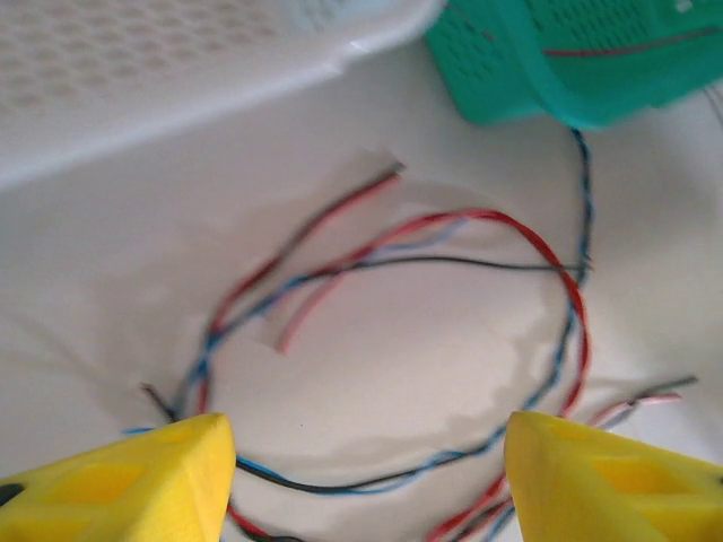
Query: Which side of the white basket seen at (102, 76) is the teal basket seen at (501, 81) on in the image, left or right?
Result: right
Query: Would the fingertips overshoot the white basket seen at (102, 76) if the gripper advanced 0.07 m? True or false?
Result: False
